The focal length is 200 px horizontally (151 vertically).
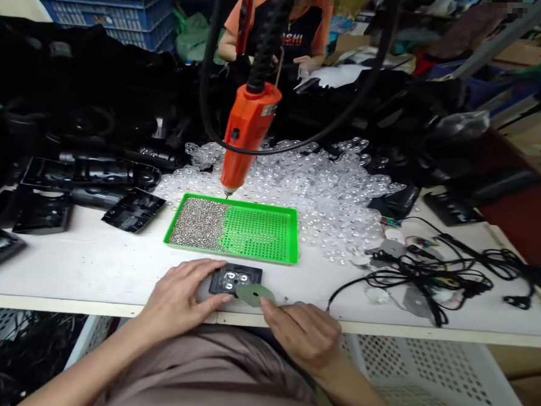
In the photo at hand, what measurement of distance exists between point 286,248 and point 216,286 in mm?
166

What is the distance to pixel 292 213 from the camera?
1.455ft

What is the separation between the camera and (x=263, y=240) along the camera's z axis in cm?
40.2

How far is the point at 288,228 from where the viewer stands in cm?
43.5

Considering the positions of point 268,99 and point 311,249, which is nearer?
point 268,99

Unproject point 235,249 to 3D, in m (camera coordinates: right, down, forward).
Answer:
(-0.069, 0.119, 0.374)

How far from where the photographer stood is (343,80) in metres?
0.794

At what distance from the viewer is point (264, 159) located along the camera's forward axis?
485 millimetres

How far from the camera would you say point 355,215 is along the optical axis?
1.622 feet

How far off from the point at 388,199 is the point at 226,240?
39.5cm

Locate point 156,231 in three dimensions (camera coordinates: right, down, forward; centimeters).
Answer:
(-23.0, 7.7, 35.8)

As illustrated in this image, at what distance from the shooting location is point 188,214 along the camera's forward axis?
374mm

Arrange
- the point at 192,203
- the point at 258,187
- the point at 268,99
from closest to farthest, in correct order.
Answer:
the point at 268,99, the point at 192,203, the point at 258,187

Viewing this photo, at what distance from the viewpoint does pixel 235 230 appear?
1.300ft

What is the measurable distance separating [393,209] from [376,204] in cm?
3.7

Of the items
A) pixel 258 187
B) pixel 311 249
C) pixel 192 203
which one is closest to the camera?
pixel 192 203

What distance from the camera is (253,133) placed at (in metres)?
0.168

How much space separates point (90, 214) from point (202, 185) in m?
0.257

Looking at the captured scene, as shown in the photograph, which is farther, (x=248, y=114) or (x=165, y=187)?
(x=165, y=187)

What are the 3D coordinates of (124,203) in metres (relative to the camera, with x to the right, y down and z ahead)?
(-0.291, 0.002, 0.335)

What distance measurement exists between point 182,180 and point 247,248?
0.818 ft

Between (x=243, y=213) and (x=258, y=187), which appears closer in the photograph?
(x=243, y=213)

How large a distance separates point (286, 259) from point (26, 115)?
0.623 metres
